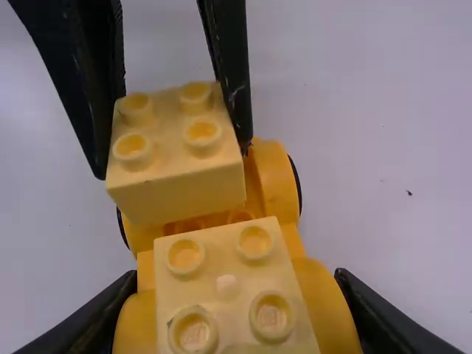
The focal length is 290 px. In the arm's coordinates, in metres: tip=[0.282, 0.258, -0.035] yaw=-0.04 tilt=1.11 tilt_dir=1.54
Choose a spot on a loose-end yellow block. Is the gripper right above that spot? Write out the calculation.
Loose-end yellow block: pixel (172, 158)
Spot straight below the gripper: (239, 286)
Error right in the image ≈ -0.015 m
Error up in the image ≈ 0.015 m
Image right, in the arm's axes = (cos(yaw), sin(yaw)) = (cos(-0.04), sin(-0.04)) = (0.999, -0.040)
Image up, in the arm's axes = (-sin(yaw), cos(yaw)) = (0.040, 0.999)
Move = error right * image right + error up * image up = -0.015 * (0.999, -0.040) + 0.015 * (0.040, 0.999) = (-0.014, 0.016) m
Goal = tip + move = (0.282, 0.258) + (-0.014, 0.016) = (0.268, 0.274) m
Length of the move = sqrt((-0.014)^2 + 0.016^2) = 0.021 m
Lined up (within 0.02 m)? 0.021 >= 0.02, so no
